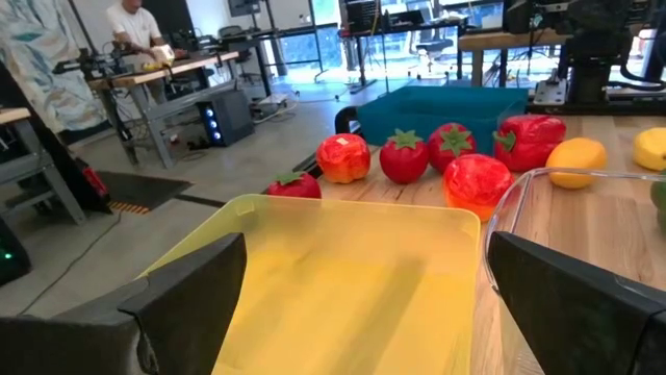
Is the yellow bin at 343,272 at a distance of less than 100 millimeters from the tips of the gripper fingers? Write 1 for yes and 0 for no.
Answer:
0
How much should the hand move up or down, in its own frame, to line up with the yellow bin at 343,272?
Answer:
down 137 millimeters
